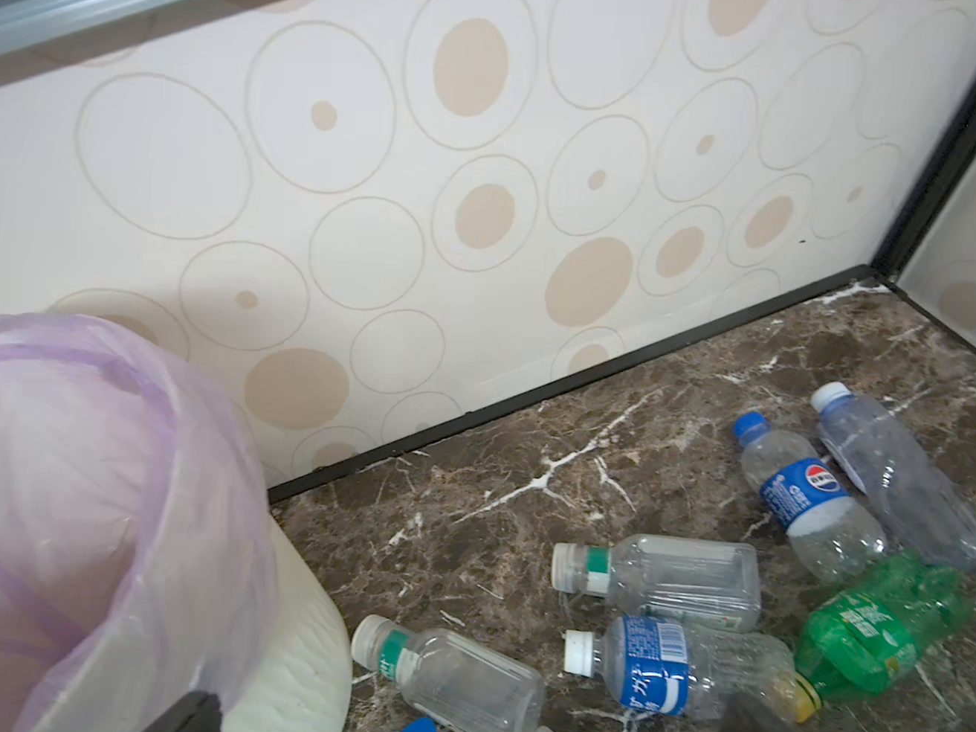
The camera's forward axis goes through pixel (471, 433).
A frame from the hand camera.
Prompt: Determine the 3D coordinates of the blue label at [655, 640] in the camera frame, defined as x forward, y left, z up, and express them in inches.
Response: (14.7, -5.5, -5.5)

